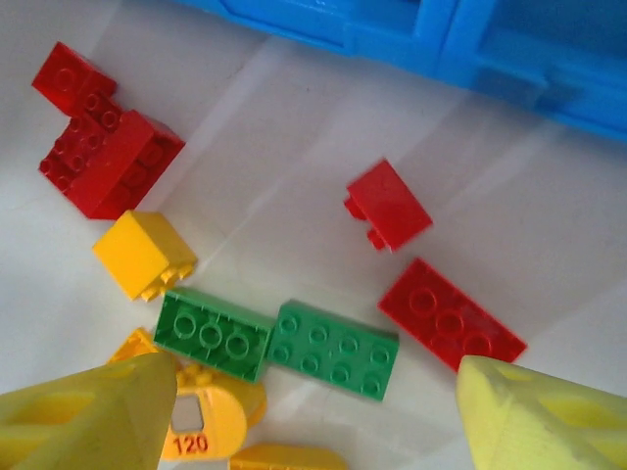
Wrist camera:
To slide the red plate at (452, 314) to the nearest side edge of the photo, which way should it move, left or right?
Right

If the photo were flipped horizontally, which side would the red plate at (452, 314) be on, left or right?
Left

